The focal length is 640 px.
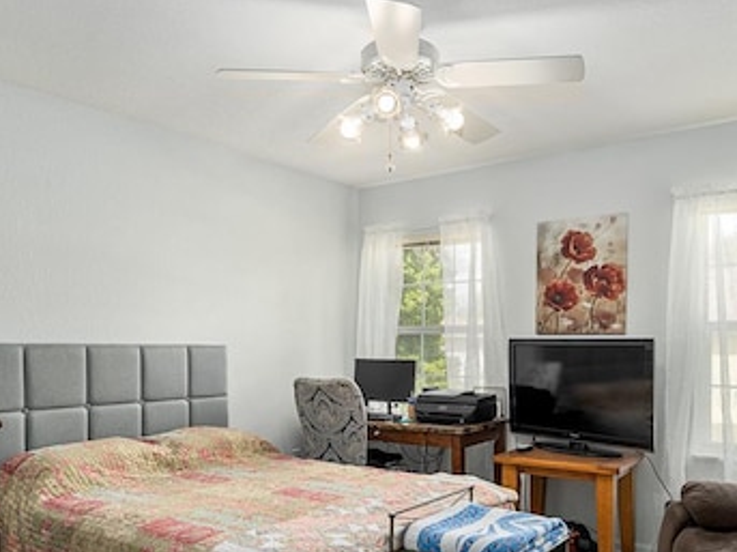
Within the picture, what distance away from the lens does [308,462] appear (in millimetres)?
3396

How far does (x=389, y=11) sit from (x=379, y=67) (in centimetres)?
40

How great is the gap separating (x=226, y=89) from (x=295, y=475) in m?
1.95

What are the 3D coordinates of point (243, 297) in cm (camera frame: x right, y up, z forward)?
(-84, -16, 438)

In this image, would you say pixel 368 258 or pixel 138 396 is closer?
pixel 138 396

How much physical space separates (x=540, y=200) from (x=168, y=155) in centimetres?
238

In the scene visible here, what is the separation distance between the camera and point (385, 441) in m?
4.28

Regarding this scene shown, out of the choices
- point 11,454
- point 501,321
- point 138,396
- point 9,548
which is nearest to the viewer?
point 9,548

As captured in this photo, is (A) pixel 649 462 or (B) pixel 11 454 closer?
(B) pixel 11 454

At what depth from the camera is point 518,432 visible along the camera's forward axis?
410 cm

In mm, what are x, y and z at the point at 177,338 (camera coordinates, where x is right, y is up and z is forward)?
(-1161, -396, 3941)

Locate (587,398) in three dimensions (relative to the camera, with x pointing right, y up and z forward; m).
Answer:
(1.34, -0.75, 3.79)

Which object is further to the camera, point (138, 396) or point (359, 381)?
point (359, 381)

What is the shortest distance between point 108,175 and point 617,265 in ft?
10.0

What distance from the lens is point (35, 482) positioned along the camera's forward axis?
8.71 feet

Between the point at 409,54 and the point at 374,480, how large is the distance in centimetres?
182

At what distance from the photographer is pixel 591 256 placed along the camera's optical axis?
4.09 m

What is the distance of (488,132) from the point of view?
9.61 feet

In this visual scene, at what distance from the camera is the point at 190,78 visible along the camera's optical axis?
322 cm

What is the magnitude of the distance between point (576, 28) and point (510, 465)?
2.32m

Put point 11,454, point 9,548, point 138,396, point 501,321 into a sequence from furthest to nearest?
point 501,321 → point 138,396 → point 11,454 → point 9,548

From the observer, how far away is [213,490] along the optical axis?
273cm

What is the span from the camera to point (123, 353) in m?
3.54
